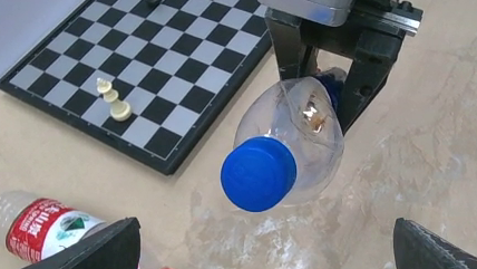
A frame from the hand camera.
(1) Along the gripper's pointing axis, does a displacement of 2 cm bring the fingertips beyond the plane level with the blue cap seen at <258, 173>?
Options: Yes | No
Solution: No
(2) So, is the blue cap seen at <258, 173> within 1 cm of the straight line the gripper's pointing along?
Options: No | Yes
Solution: No
